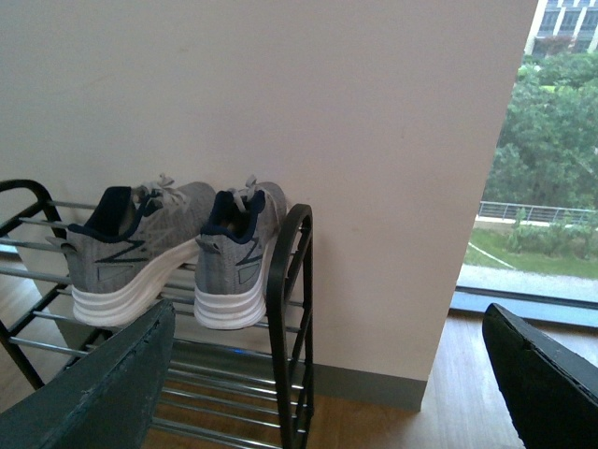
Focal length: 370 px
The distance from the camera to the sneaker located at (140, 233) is 15.5 inches.
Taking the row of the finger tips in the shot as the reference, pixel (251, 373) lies below it.
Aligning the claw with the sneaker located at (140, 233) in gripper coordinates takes 7.0 inches to the left and 5.2 inches down.
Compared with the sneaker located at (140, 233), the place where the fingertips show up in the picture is lower.
